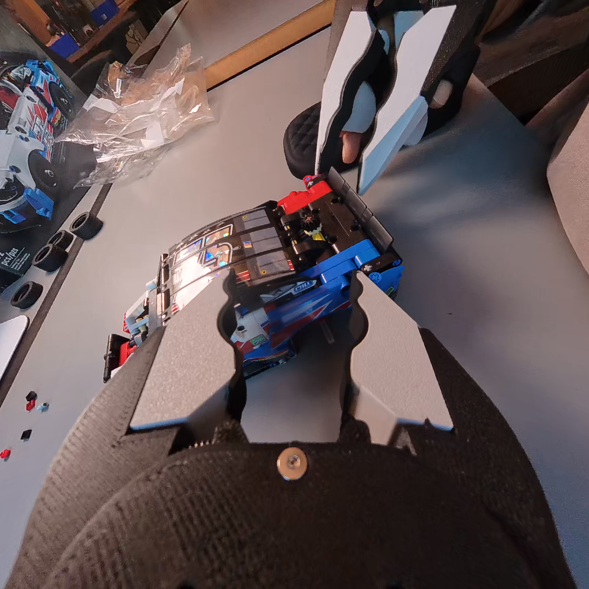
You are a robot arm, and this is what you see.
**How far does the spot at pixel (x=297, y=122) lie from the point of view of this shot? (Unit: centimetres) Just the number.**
30.6

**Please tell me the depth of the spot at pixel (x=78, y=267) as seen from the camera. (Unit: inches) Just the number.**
14.9

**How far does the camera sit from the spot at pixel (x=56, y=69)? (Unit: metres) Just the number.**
0.467

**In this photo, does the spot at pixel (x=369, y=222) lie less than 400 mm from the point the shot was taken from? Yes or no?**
Yes

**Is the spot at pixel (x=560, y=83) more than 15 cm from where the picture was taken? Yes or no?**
Yes

